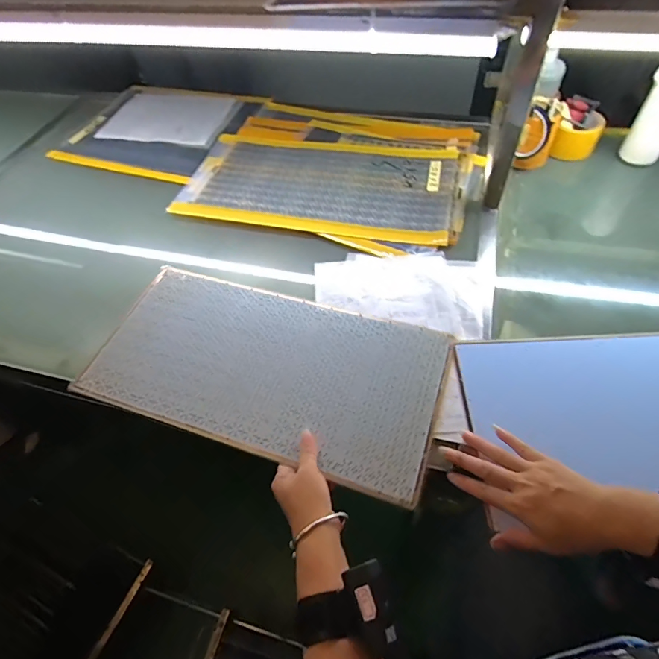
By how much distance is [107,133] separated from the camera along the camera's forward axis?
99.8 cm

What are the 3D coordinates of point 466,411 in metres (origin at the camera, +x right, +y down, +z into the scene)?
(0.178, 0.106, 0.539)

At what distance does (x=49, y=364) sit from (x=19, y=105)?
842 mm

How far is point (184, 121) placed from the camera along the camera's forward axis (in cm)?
100.5

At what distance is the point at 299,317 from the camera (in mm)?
649

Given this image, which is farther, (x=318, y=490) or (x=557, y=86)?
(x=557, y=86)

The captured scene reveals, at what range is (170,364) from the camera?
23.94 inches

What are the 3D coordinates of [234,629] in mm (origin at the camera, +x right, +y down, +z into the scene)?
(-192, 607, 839)

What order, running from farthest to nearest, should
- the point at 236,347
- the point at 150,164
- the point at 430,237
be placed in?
the point at 150,164, the point at 430,237, the point at 236,347

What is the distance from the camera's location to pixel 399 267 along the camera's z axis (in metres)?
0.694

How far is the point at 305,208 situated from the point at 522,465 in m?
0.570

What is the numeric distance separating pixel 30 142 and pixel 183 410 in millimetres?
1025

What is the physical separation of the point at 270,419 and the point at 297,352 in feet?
0.357

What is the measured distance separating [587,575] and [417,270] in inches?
18.08

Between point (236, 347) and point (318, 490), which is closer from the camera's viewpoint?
point (318, 490)

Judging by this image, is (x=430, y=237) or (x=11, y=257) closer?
(x=430, y=237)

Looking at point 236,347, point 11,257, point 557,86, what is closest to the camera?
point 236,347

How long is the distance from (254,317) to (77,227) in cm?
93.7

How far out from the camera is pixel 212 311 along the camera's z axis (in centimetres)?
66.2

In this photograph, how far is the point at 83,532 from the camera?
932 mm

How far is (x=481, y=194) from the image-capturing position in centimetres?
80.5

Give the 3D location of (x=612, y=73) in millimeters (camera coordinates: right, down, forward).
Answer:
(532, -482, 780)

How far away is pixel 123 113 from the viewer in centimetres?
101.7
